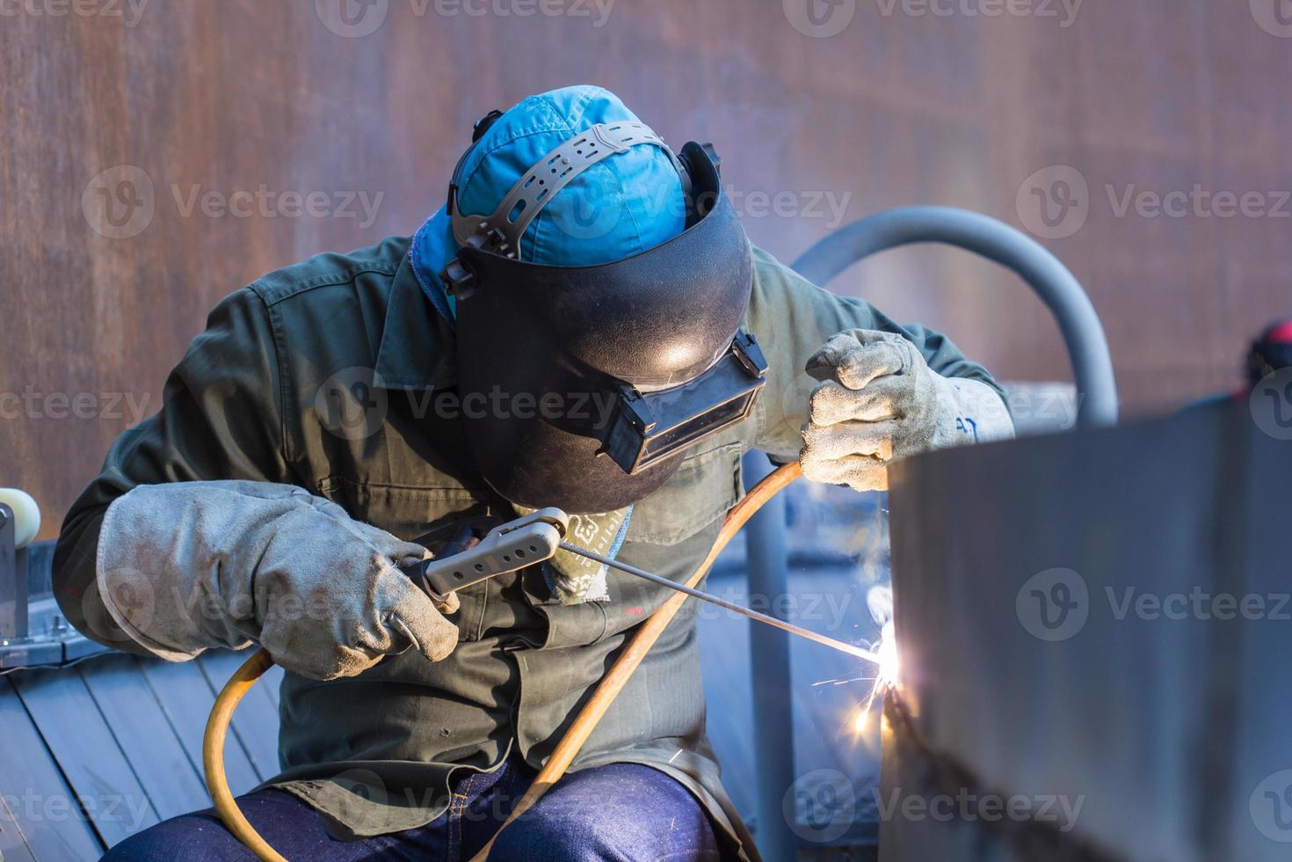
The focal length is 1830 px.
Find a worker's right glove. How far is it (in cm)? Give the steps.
Position in the image: (263, 579)
Edges: (99, 545), (456, 628)
Size in pixels = √((456 − 99)² + (628 − 545)²) = 367 px
True size ≈ 29.5 cm
Distance = focal length × true size ÷ size in pixels = 1830 × 29.5 ÷ 367 = 147.1 cm
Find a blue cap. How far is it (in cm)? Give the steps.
Position in the image: (577, 209)
Edges: (424, 225), (675, 171)
Size in pixels = √((675 − 424)² + (225 − 171)²) = 257 px
True size ≈ 20.3 cm
Distance = focal length × true size ÷ size in pixels = 1830 × 20.3 ÷ 257 = 144.5 cm
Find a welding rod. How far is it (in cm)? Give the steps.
Position in the image: (723, 603)
Edges: (561, 544), (879, 661)
Size in pixels = √((879 − 561)² + (661 − 544)²) = 339 px
True size ≈ 27.6 cm
Distance = focal length × true size ÷ size in pixels = 1830 × 27.6 ÷ 339 = 149.0 cm
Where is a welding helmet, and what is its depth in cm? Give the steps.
Position in the image: (599, 336)
Edges: (565, 507), (638, 123)
Size in pixels = √((638 − 565)² + (507 − 123)²) = 391 px
True size ≈ 30.8 cm
Distance = focal length × true size ÷ size in pixels = 1830 × 30.8 ÷ 391 = 144.2 cm
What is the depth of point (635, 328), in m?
1.398
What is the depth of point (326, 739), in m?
1.644
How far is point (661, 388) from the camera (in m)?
1.451
